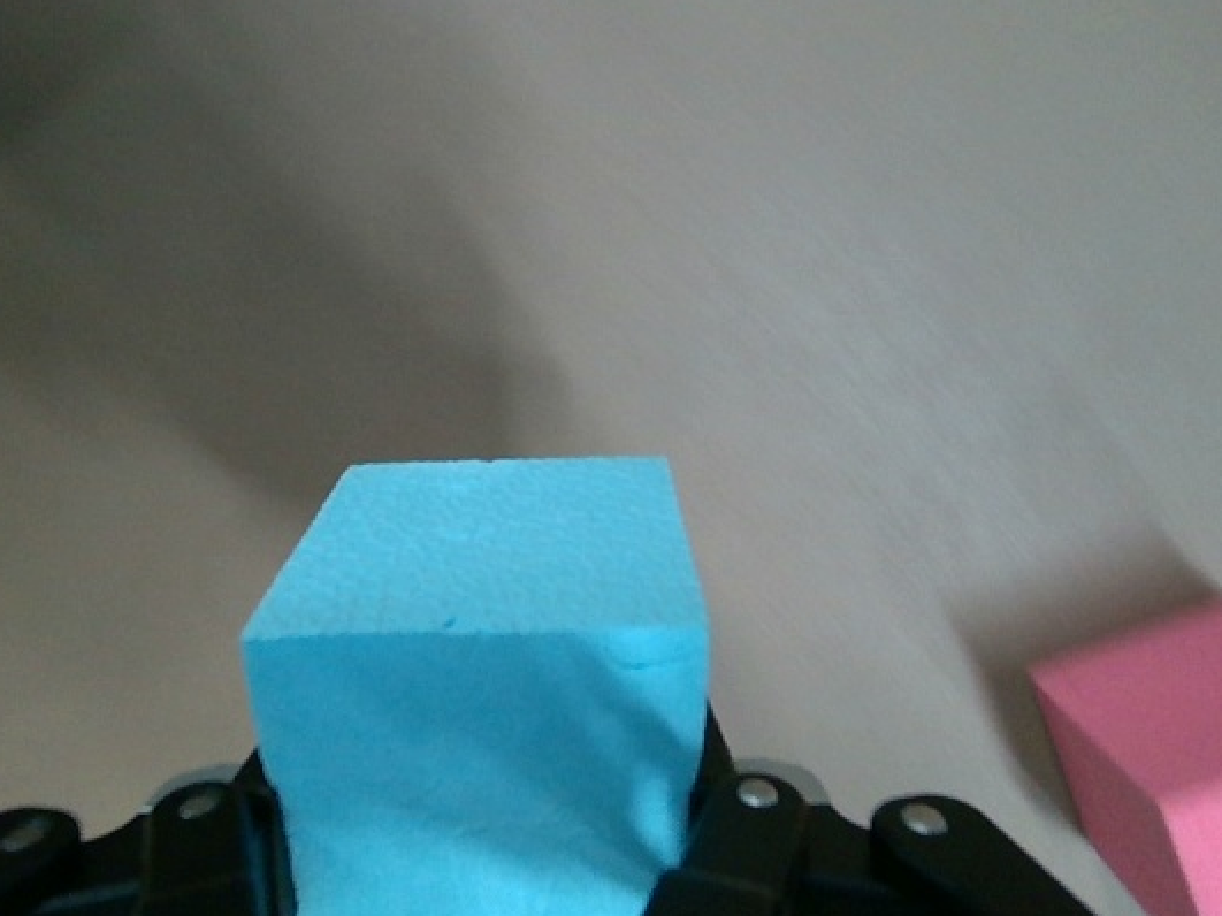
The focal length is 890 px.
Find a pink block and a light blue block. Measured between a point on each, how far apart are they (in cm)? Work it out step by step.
Pink block: at (1167, 716), depth: about 21.3 cm
Light blue block: at (477, 652), depth: about 10.9 cm
Gap in the image plane: about 16.4 cm
Depth gap = 21.3 - 10.9 = 10.4 cm
Total distance = sqrt(gap in the image plane^2 + depth gap^2) = sqrt(16.4^2 + 10.4^2) = 19.4 cm
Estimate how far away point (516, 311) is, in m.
0.23
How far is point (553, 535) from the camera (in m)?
0.13
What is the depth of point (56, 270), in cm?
23.3
